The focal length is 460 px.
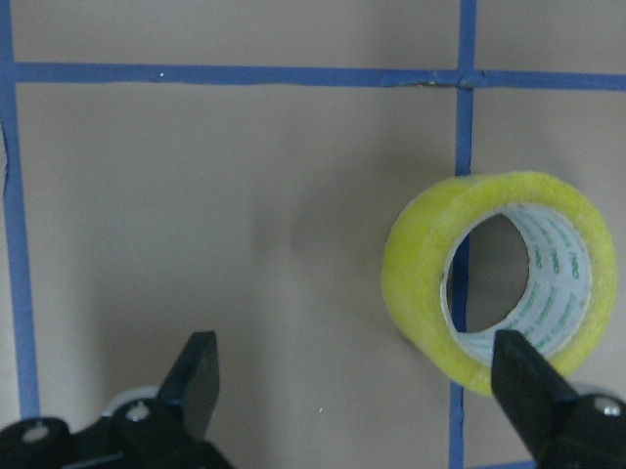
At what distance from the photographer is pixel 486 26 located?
9.80 inches

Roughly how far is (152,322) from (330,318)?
0.094m

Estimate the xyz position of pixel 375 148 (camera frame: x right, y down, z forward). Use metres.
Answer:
(0.029, -0.046, 0.246)

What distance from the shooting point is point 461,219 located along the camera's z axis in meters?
0.206

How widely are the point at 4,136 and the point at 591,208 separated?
0.923 feet

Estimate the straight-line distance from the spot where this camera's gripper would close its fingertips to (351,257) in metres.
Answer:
0.095

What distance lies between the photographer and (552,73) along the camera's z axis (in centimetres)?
25.7

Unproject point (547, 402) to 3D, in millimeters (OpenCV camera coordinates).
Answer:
(54, 40, 108)

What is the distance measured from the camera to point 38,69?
0.717 ft

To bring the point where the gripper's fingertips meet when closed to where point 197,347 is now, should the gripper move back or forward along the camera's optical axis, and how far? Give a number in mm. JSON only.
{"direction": "back", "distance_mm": 26}

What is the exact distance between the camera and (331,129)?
0.241 m

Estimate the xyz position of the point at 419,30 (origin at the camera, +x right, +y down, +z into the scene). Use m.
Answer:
(0.052, -0.108, 0.243)

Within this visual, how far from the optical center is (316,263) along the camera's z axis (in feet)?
0.812

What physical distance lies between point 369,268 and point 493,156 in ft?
0.308

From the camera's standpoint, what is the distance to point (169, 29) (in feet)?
0.738

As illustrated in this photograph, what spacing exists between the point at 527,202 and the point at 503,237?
0.179 feet

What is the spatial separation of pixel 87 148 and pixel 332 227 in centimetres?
12.9

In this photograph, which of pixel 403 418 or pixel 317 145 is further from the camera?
pixel 403 418

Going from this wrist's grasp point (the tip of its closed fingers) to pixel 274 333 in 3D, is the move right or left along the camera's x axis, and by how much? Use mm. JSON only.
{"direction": "left", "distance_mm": 37}

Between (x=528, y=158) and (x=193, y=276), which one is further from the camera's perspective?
(x=528, y=158)

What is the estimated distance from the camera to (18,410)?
232 millimetres

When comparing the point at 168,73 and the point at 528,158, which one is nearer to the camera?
the point at 168,73

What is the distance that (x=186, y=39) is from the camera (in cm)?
22.7

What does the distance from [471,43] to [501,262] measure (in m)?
0.123

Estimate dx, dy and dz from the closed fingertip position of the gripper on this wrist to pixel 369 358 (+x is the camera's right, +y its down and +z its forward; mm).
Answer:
(16, 32, 98)
